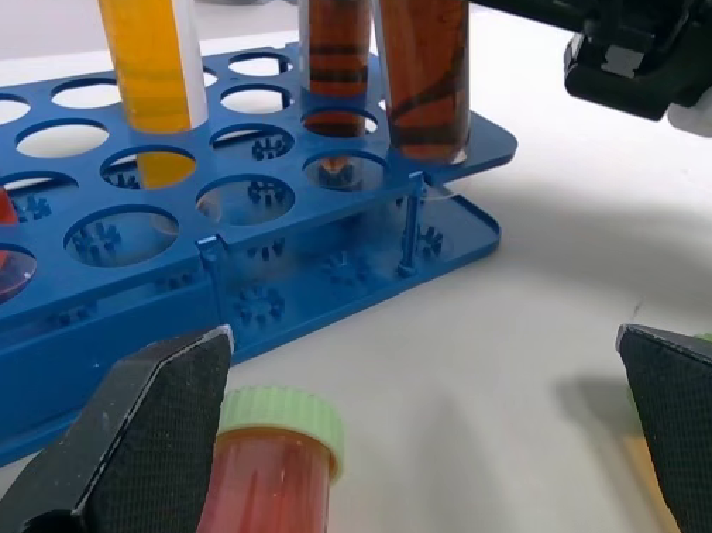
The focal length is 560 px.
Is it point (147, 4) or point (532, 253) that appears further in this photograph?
point (532, 253)

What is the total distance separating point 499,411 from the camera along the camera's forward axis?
16.0cm

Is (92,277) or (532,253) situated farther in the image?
(532,253)

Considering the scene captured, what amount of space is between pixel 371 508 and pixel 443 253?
10.6 centimetres

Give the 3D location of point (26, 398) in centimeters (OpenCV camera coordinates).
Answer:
(-8.2, 3.3, 14.0)

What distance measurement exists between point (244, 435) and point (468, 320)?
9.7 centimetres

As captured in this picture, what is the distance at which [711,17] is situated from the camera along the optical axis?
122 mm

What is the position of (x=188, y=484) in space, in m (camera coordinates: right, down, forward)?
(-0.024, 0.031, 0.079)

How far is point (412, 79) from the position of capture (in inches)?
6.81

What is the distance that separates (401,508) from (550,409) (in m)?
0.055

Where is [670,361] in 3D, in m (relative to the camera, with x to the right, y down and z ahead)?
(0.049, 0.015, 0.084)

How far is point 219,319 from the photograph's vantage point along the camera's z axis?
0.528 ft

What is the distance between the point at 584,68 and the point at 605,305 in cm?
9.6

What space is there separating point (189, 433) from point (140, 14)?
0.144 metres

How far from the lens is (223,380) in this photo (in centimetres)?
9.8

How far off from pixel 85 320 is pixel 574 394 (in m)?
0.138

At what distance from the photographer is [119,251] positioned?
17.1 centimetres

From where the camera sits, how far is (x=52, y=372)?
141mm

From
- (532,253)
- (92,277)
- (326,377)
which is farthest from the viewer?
(532,253)

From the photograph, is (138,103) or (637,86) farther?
(138,103)

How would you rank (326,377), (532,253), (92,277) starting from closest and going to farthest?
(92,277)
(326,377)
(532,253)

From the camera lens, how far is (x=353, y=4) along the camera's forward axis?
21.0 cm

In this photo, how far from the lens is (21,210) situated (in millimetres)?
181
